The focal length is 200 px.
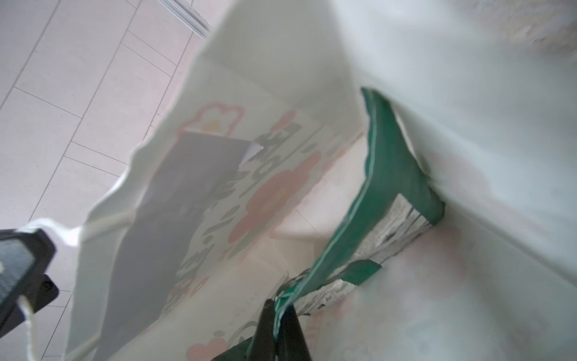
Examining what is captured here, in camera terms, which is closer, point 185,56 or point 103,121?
point 103,121

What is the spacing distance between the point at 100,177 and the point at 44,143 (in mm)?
124

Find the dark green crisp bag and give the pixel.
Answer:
(393,174)

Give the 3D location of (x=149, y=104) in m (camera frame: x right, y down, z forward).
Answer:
(-0.377, -0.247, 0.590)

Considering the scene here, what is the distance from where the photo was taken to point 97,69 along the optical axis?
0.522 m

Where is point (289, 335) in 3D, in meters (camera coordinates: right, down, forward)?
(0.004, 0.045, 0.069)

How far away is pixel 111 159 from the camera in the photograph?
1.827 ft

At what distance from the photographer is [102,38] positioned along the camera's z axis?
520mm

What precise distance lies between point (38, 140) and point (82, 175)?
105 millimetres

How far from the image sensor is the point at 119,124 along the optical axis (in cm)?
55.9

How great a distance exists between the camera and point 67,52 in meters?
0.490

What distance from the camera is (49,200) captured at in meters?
0.499

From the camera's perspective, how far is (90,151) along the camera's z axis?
53.3 cm

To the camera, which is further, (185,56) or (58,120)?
(185,56)

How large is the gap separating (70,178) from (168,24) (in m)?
0.481

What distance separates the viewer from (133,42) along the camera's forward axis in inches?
21.85

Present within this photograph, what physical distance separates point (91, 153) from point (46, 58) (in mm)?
212
